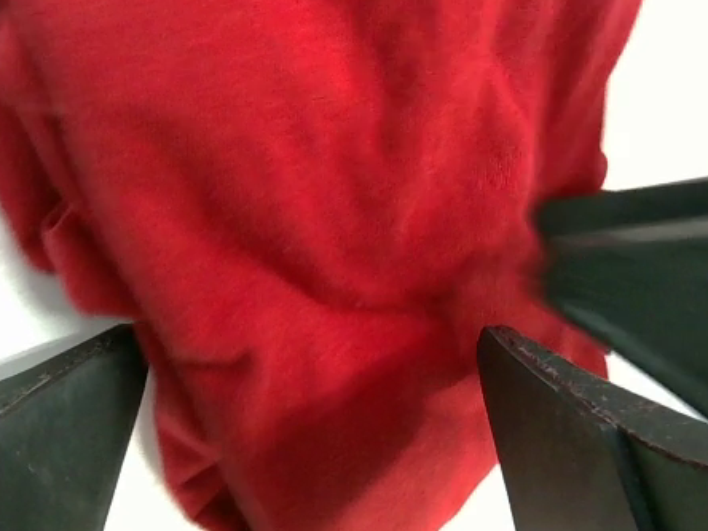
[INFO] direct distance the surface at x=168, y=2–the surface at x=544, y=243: 124 mm.
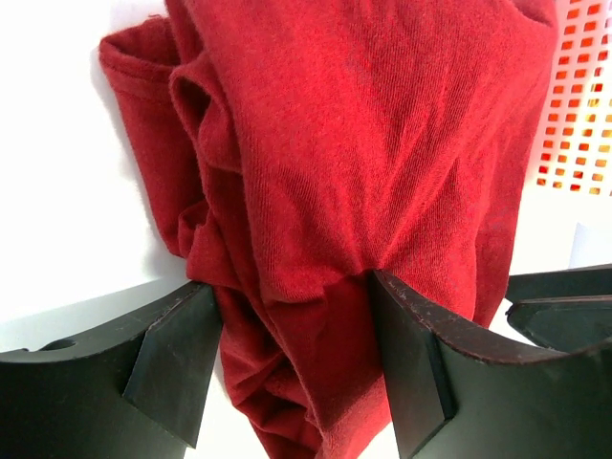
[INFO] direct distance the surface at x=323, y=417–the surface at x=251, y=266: 55 mm.
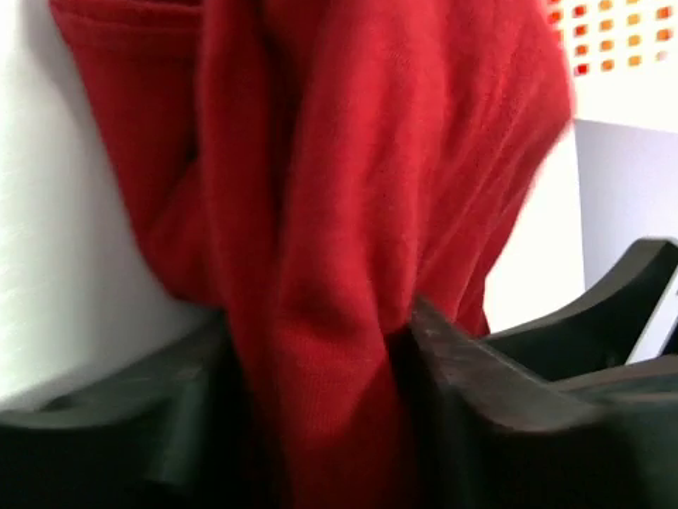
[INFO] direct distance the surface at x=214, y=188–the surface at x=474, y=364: 53 mm.
